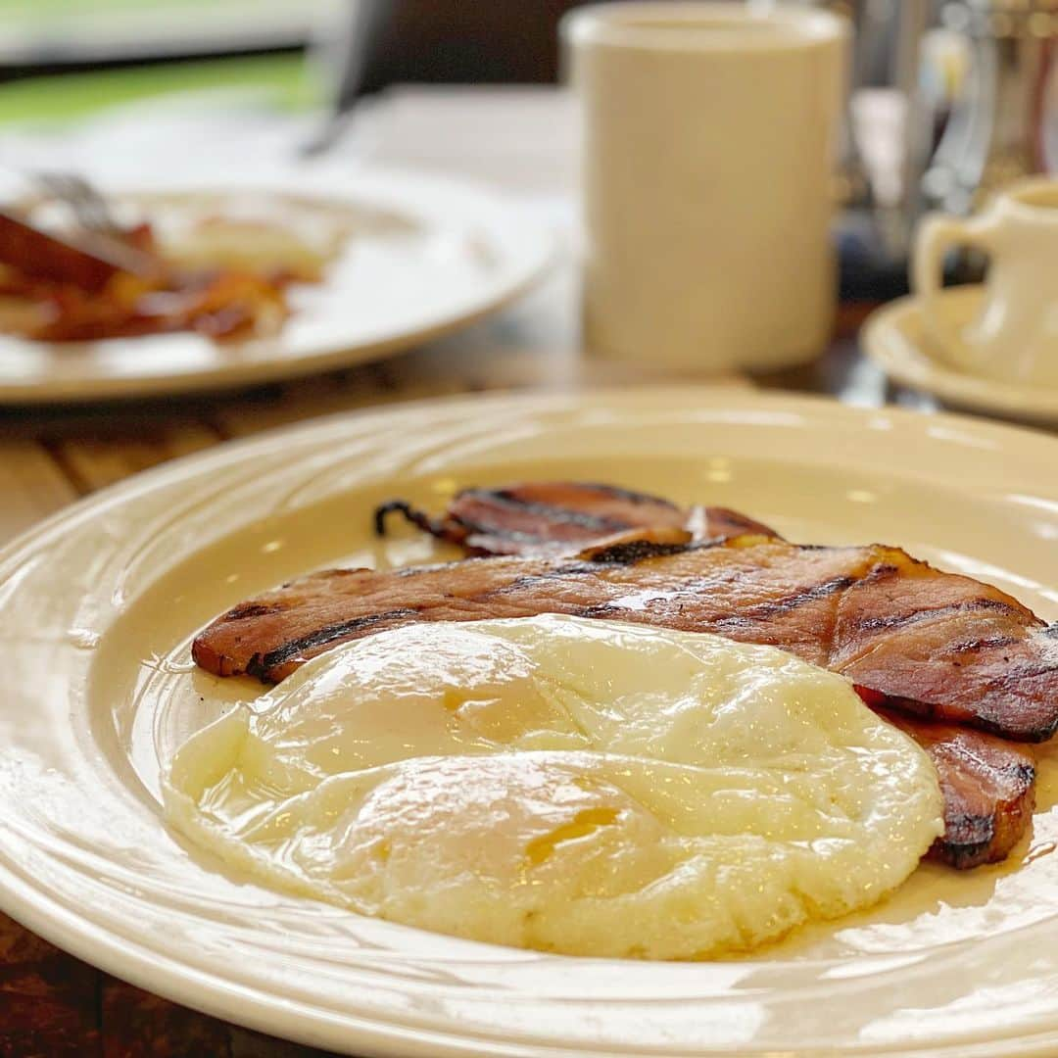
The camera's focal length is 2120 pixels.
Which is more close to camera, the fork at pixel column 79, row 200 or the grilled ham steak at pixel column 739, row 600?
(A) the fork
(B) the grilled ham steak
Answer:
B
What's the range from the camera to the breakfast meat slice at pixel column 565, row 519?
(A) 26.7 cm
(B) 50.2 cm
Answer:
B
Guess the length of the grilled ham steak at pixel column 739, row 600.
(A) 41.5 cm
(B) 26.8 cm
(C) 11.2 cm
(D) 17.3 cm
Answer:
D
